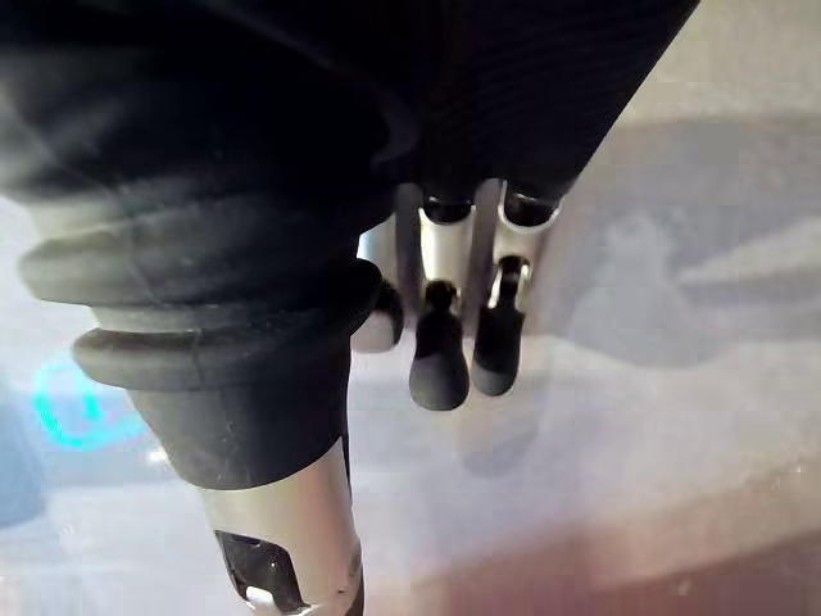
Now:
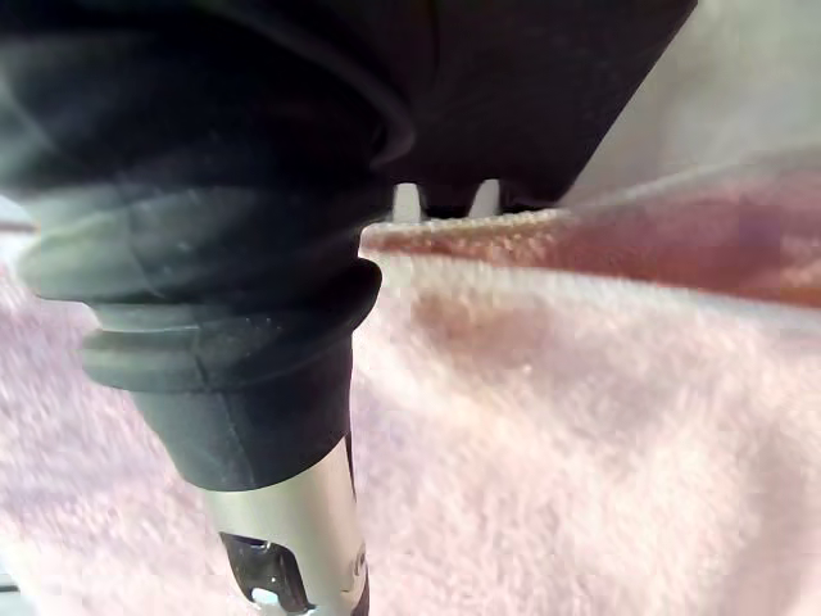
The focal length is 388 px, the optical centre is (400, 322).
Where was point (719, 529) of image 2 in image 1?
out of view
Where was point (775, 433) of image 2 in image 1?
out of view
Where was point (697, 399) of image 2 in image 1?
out of view
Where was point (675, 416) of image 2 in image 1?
out of view
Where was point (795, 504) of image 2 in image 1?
out of view
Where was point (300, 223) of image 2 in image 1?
on the gripper
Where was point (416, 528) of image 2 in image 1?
out of view
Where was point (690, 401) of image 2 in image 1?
out of view
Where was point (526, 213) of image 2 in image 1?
moved
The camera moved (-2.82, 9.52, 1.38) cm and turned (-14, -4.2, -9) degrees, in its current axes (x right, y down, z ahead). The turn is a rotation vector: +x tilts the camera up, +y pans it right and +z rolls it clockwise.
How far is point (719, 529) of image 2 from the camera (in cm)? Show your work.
Match in image 1: out of view, so can't triangulate
Estimated depth: about 14.1 cm
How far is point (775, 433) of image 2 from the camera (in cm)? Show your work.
Match in image 1: out of view, so can't triangulate
Estimated depth: about 13.3 cm
